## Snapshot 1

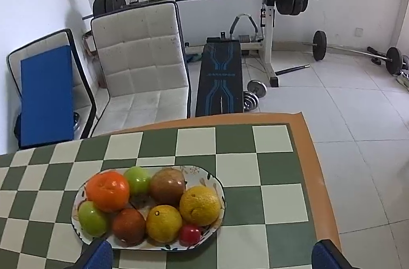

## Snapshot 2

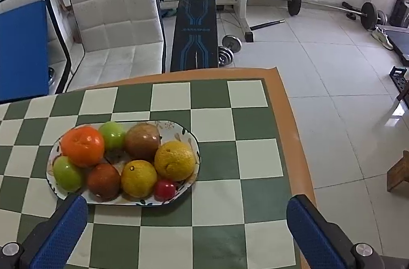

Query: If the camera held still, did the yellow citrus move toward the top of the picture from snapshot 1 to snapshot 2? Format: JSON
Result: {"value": "yes"}
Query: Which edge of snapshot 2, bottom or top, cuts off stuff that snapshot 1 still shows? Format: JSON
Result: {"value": "top"}
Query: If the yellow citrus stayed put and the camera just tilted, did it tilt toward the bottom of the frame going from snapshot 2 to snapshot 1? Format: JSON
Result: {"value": "no"}
